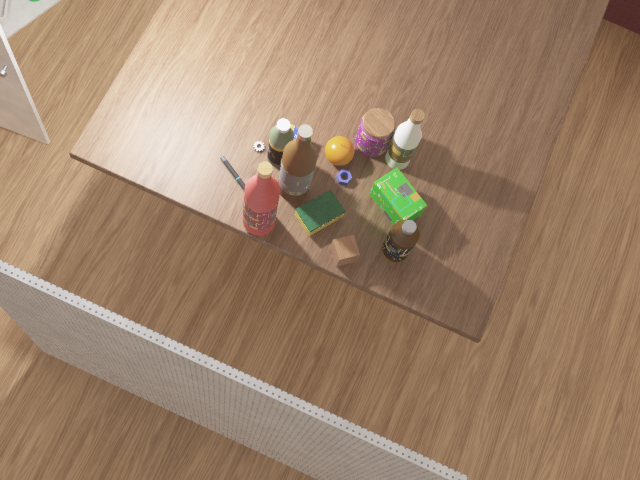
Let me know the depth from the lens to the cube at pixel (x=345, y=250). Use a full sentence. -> Measured from the camera, the cube at pixel (x=345, y=250) is 1.96 meters away.
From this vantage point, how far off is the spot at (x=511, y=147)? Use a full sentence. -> The spot at (x=511, y=147) is at a depth of 2.15 meters.
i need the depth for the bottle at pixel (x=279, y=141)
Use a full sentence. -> The picture puts the bottle at pixel (x=279, y=141) at a depth of 1.94 meters.
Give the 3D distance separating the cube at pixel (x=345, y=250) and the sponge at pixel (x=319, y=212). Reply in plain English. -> Straight-line distance, the cube at pixel (x=345, y=250) to the sponge at pixel (x=319, y=212): 0.11 meters.
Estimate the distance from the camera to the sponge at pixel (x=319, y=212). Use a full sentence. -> The distance from the camera to the sponge at pixel (x=319, y=212) comes out to 2.00 meters.
